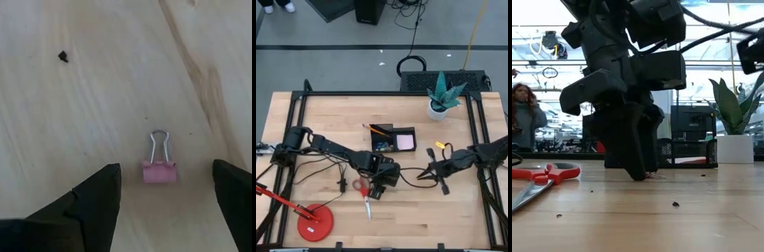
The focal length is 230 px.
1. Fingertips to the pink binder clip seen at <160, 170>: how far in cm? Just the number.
0.8
